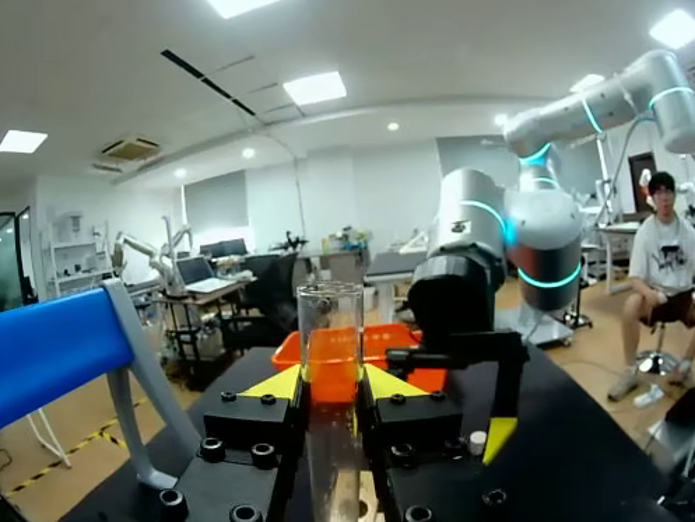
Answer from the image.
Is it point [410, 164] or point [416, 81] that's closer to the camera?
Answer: Point [416, 81].
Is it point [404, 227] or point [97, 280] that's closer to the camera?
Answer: Point [97, 280].
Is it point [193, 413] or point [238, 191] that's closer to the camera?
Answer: Point [193, 413].
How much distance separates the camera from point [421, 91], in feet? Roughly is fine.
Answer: 10 ft.
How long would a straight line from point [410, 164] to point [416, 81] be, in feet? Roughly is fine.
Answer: 7 ft.
